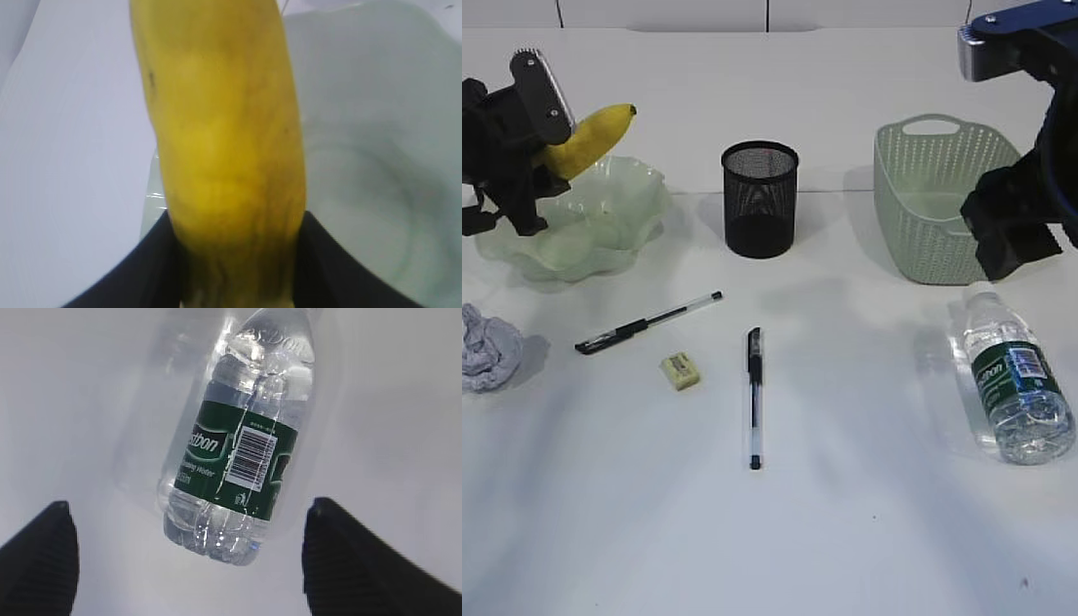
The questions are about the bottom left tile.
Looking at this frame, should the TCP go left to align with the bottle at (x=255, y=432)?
No.

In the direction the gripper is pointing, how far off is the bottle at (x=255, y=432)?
Approximately 13.0 centimetres.

